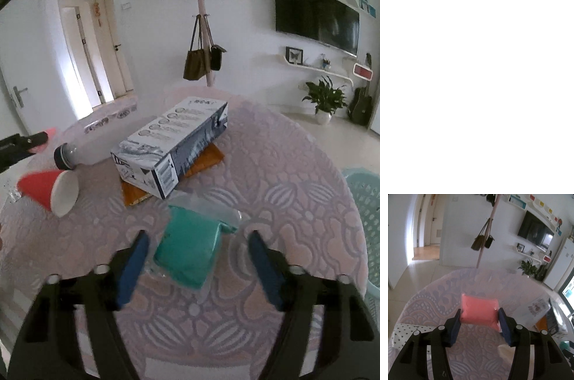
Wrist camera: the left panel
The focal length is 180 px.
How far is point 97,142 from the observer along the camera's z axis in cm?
19.6

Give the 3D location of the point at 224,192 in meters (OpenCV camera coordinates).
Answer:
(0.031, 0.002, 0.158)

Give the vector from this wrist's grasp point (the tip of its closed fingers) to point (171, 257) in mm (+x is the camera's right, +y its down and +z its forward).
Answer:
(-20, 4, -26)

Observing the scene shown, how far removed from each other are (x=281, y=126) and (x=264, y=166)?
85 mm

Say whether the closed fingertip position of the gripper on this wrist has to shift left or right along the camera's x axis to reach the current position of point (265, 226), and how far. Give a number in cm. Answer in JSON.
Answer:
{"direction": "right", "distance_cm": 5.1}

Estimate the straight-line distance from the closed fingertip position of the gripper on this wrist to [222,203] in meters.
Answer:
0.039

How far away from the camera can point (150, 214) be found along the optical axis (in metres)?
0.157

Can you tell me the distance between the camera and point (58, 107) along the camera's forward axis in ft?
4.194

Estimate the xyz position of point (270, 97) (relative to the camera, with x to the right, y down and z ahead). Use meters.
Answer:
(0.794, -0.938, 1.503)

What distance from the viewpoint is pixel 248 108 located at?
9.59 inches

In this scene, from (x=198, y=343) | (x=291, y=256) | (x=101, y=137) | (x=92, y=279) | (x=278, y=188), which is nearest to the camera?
(x=92, y=279)

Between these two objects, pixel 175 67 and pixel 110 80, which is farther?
pixel 110 80

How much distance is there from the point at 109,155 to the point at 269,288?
0.223 meters

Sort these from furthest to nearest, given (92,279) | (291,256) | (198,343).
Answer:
(291,256), (198,343), (92,279)

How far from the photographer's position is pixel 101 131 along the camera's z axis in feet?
0.629

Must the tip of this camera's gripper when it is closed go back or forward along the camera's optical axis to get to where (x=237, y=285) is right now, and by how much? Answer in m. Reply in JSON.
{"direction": "back", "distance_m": 0.021}

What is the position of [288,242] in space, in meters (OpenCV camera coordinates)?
(0.074, 0.041, 0.119)

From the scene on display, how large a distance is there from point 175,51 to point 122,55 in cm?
189.2

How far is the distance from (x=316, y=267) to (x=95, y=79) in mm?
3466

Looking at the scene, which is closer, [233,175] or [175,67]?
[233,175]

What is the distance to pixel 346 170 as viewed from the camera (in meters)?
0.246

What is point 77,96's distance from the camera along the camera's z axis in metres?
1.625

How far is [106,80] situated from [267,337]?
342.1 centimetres

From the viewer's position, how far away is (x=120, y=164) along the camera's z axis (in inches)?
5.81

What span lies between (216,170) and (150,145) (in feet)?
0.227

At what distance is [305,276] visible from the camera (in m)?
0.065

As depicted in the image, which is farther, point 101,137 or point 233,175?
point 101,137
